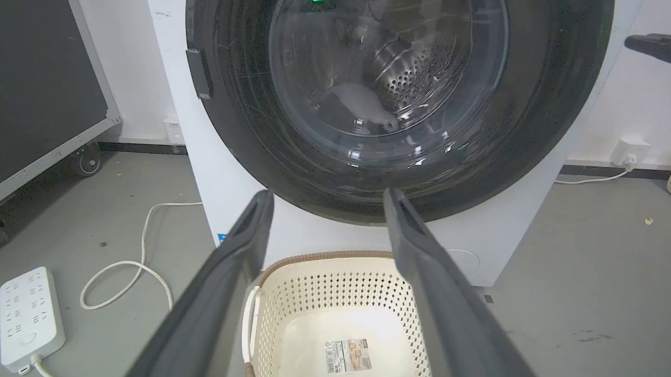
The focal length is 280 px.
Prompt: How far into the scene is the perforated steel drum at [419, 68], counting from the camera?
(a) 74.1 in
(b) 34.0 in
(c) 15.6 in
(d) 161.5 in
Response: c

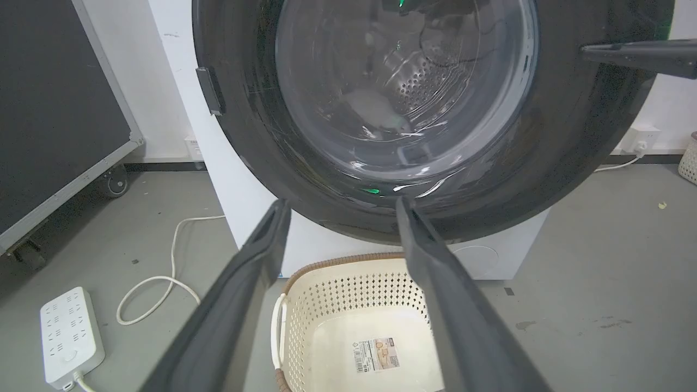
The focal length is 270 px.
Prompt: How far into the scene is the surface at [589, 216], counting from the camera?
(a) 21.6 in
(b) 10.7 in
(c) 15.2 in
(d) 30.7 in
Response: d

